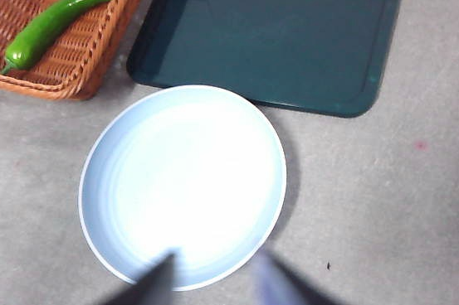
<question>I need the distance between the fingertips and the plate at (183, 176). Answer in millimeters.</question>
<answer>Approximately 250 millimeters</answer>
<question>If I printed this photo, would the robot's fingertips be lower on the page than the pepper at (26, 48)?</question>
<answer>Yes</answer>
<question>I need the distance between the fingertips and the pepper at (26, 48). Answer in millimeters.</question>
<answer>Approximately 416 millimeters</answer>
